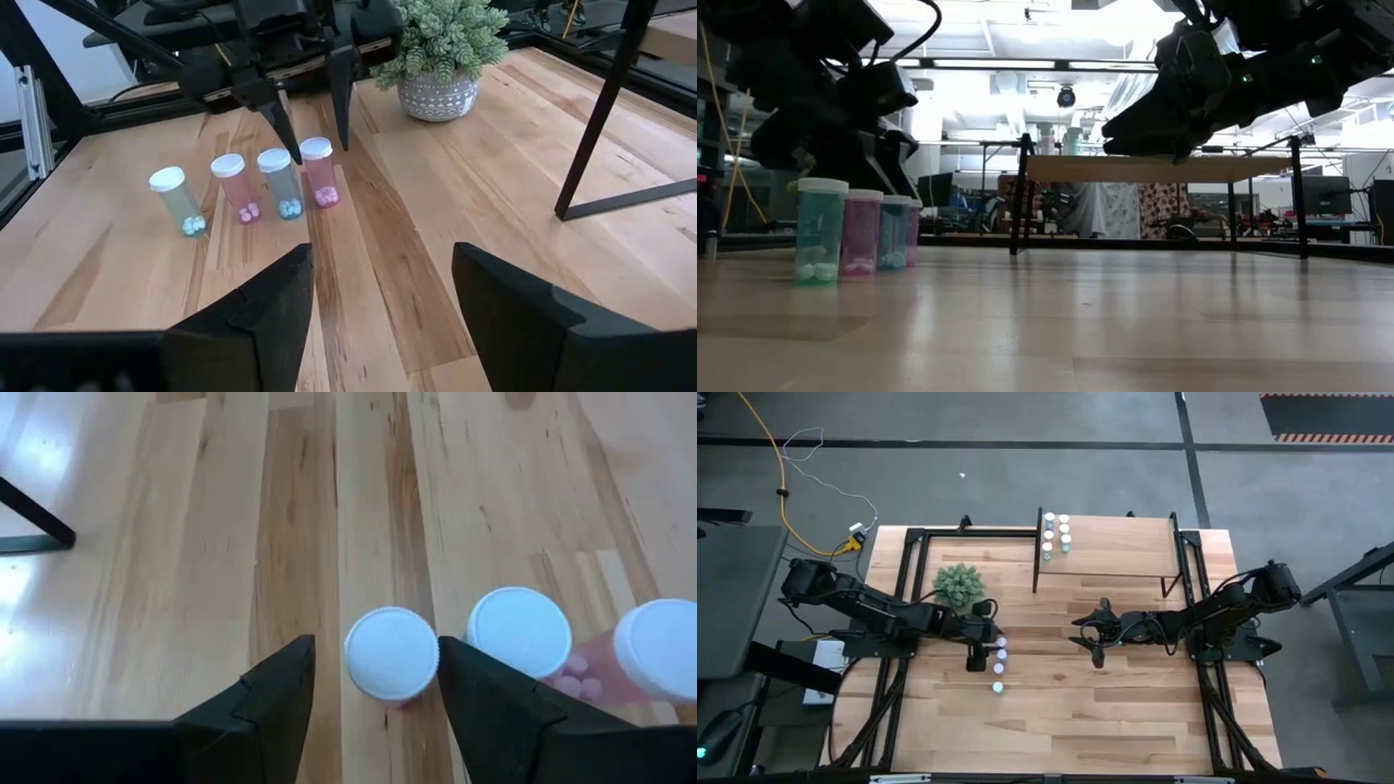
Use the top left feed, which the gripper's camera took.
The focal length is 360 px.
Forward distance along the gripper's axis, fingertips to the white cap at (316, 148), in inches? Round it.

8

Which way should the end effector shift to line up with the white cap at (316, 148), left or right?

left

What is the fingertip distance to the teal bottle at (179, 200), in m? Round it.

0.25

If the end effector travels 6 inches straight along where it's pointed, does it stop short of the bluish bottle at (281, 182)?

yes

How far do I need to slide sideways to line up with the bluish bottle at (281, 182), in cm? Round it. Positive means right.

-7

